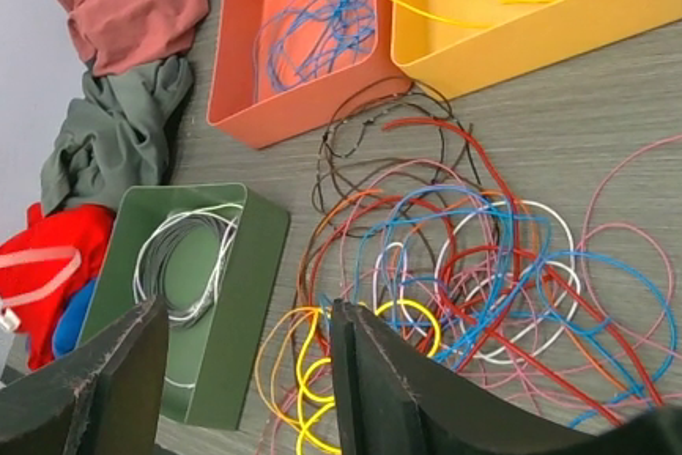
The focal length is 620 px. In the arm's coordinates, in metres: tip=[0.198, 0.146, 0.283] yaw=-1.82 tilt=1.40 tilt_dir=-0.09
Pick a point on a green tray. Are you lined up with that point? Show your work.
Green tray: at (211, 353)
Where the gripper would land, going straight down: (594, 445)
Error right in the image ≈ -0.244 m
Error up in the image ≈ 0.087 m
Image right, in the arm's axes = (cos(yaw), sin(yaw)) = (cos(-1.82), sin(-1.82)) = (-0.247, -0.969)
Image up, in the arm's axes = (-sin(yaw), cos(yaw)) = (0.969, -0.247)
Move = error right * image right + error up * image up = -0.244 * (-0.247, -0.969) + 0.087 * (0.969, -0.247) = (0.145, 0.215) m
Target = tip + move = (0.198, 0.146) + (0.145, 0.215) = (0.343, 0.361) m
Length of the move = sqrt(0.145^2 + 0.215^2) = 0.259 m
Lined up (within 0.02 m)? 0.259 >= 0.02, so no
